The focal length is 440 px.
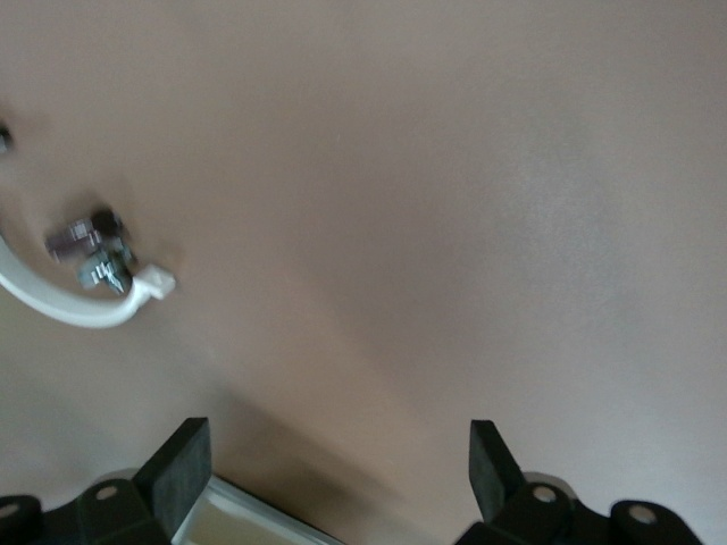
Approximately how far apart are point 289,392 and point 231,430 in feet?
0.377

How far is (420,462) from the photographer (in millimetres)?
519

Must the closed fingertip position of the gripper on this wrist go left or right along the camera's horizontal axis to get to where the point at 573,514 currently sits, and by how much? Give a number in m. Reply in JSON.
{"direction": "right", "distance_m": 0.057}

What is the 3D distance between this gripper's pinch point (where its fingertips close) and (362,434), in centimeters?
35.9

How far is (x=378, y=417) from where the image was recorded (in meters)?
0.483

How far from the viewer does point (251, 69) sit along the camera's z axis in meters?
0.296

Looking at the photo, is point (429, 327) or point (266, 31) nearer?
point (266, 31)

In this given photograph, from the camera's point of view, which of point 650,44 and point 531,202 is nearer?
point 650,44

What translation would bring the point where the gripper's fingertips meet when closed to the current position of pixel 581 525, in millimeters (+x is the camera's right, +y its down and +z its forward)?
(59, -6, -65)

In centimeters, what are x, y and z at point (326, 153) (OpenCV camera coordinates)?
(-3.0, -9.0, 32.2)

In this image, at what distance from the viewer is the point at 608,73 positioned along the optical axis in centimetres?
27.0

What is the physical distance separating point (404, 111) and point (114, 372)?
0.436 meters

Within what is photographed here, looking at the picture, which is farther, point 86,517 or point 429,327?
point 429,327

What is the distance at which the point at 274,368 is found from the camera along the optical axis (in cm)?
46.0

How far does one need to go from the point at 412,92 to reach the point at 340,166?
0.241ft

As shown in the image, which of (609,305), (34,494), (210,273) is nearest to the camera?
(609,305)

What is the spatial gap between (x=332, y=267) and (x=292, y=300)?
0.055 metres

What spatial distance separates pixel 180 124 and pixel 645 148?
32.7 centimetres

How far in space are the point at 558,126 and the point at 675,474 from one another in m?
0.418

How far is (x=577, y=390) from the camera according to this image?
421 millimetres

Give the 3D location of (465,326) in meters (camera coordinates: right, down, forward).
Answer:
(0.088, 0.044, 0.396)

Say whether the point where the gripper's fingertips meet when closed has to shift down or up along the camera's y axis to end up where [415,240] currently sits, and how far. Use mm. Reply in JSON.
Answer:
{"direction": "up", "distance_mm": 92}

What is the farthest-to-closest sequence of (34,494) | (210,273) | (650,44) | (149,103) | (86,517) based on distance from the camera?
(34,494), (210,273), (149,103), (650,44), (86,517)

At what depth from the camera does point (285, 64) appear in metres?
0.291

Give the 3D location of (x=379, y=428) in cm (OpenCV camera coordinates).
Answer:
(1.4, 17.0, 49.3)

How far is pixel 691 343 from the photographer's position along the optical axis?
1.230 feet

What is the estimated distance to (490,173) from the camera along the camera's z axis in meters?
0.315
